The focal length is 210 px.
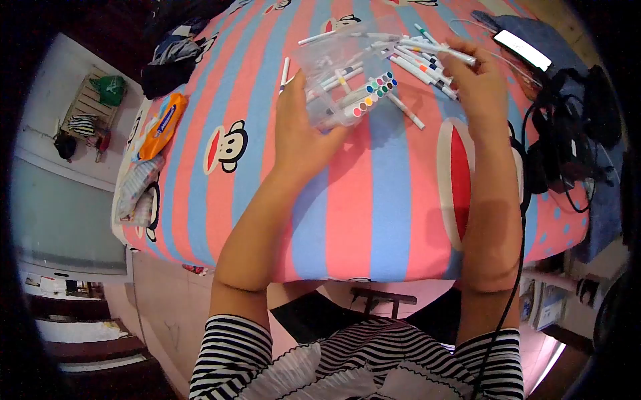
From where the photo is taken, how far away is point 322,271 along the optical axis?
0.985 feet

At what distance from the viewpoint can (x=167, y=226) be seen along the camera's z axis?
368mm

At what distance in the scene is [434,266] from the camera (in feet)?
0.827

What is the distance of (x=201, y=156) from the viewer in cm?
36.3

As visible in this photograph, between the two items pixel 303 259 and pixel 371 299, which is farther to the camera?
pixel 371 299

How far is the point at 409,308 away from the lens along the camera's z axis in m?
0.719

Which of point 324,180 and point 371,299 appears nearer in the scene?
point 324,180

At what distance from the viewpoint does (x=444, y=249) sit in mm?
244

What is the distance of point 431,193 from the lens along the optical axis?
246 mm

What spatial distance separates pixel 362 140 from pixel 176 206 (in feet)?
1.281

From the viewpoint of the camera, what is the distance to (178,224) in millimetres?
356

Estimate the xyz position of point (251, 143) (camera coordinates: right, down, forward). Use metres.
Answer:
(-0.126, -0.101, 0.344)

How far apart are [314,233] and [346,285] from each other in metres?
0.708

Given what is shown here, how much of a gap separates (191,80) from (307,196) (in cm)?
55.0

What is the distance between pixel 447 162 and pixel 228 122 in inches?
15.70

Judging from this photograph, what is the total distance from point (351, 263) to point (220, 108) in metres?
0.405

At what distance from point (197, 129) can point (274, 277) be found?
361 mm

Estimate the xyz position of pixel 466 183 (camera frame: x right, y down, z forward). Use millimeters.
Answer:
(202, -22, 237)

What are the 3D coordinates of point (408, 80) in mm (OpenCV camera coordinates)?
(145, -200, 282)

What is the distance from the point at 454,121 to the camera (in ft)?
0.817
